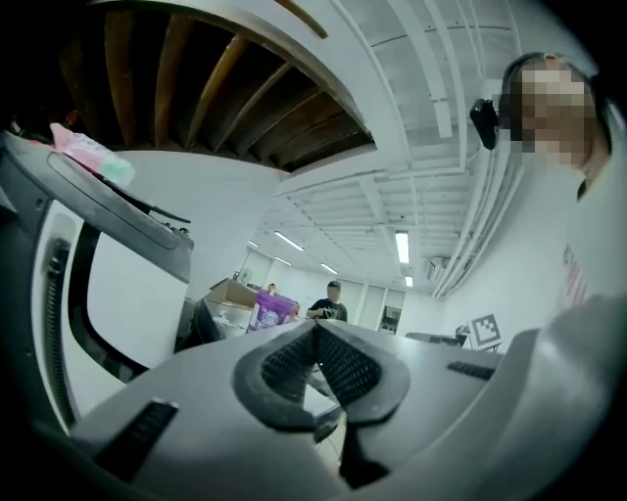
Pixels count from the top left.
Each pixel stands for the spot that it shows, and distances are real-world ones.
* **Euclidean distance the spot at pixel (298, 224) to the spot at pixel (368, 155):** 261 cm
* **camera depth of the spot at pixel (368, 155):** 120 cm
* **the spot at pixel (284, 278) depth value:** 552 cm
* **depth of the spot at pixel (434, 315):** 350 cm
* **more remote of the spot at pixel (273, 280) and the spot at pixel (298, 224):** The spot at pixel (273, 280)
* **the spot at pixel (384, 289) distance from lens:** 454 cm
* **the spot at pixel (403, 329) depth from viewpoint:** 385 cm
